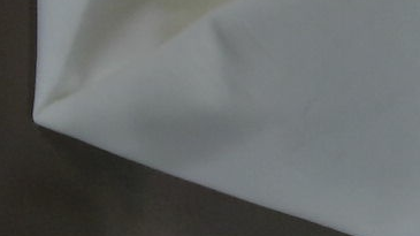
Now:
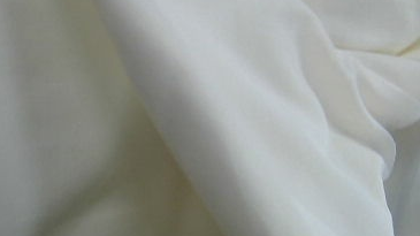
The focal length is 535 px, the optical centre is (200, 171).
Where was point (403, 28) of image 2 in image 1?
out of view
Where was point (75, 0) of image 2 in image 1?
out of view
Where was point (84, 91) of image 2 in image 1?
out of view
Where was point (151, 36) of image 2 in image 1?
out of view
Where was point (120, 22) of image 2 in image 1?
out of view
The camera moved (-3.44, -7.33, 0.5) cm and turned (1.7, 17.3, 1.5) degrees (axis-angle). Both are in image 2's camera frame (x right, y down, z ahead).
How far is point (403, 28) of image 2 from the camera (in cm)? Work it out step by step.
Match in image 1: out of view, so can't triangulate
Depth ≈ 26.8 cm
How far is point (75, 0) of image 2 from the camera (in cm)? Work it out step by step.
Match in image 1: out of view, so can't triangulate
Depth ≈ 17.0 cm
